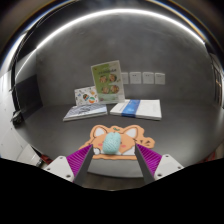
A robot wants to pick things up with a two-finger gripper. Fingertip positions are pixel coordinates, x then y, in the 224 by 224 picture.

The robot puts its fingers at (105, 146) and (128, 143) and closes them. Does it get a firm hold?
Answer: No

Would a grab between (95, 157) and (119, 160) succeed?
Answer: No

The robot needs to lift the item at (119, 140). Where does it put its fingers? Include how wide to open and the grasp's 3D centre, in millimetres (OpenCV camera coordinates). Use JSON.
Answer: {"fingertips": [[102, 142], [123, 144]], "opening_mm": 77, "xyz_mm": [1, 115, 301]}

